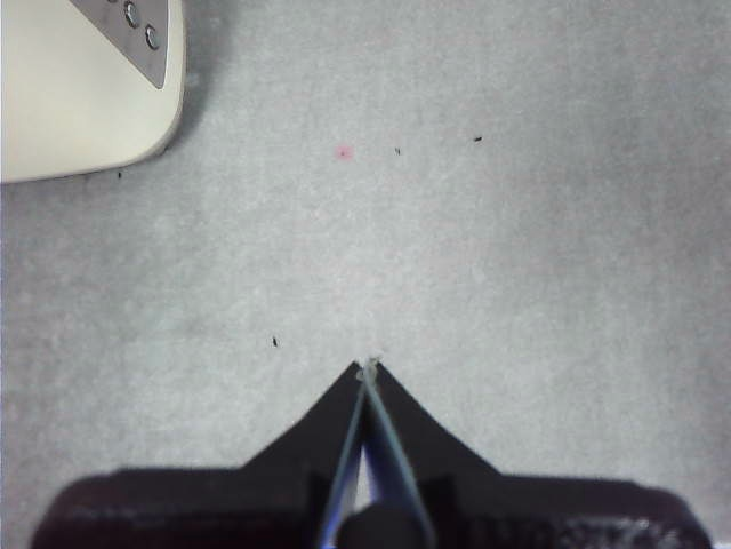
does the button at x=151, y=34 fall within 430mm of gripper tips
Reply YES or NO.
YES.
